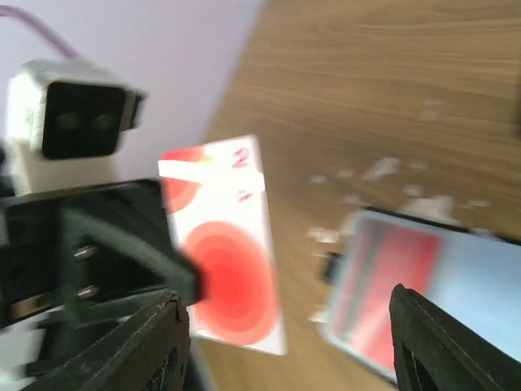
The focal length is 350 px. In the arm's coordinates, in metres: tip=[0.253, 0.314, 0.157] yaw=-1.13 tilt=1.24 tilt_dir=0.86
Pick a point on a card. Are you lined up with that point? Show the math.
Card: pixel (227, 260)
Spot straight below the gripper: (509, 356)
Gap right in the image ≈ -0.043 m
Gap up in the image ≈ 0.029 m
Image right, in the arm's axes = (cos(yaw), sin(yaw)) = (cos(-1.13), sin(-1.13)) = (0.427, -0.904)
Image up, in the arm's axes = (-sin(yaw), cos(yaw)) = (0.904, 0.427)
Move = gap right × image right + gap up × image up = -0.043 × (0.427, -0.904) + 0.029 × (0.904, 0.427) = (0.008, 0.051) m
Target = tip + move = (0.253, 0.314) + (0.008, 0.051) = (0.261, 0.365) m
Length of the move = √(0.008² + 0.051²) = 0.052 m
Lined up (within 0.02 m)? 0.052 ≥ 0.02, so no
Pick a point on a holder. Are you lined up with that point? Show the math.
Holder: pixel (448, 287)
Spot straight below the gripper: (509, 356)
Gap right in the image ≈ -0.016 m
Gap up in the image ≈ 0.036 m
Image right, in the arm's axes = (cos(yaw), sin(yaw)) = (cos(-1.13), sin(-1.13)) = (0.427, -0.904)
Image up, in the arm's axes = (-sin(yaw), cos(yaw)) = (0.904, 0.427)
Move = gap right × image right + gap up × image up = -0.016 × (0.427, -0.904) + 0.036 × (0.904, 0.427) = (0.026, 0.030) m
Target = tip + move = (0.253, 0.314) + (0.026, 0.030) = (0.279, 0.344) m
Length of the move = √(0.026² + 0.030²) = 0.040 m
Lined up (within 0.02 m)? 0.040 ≥ 0.02, so no
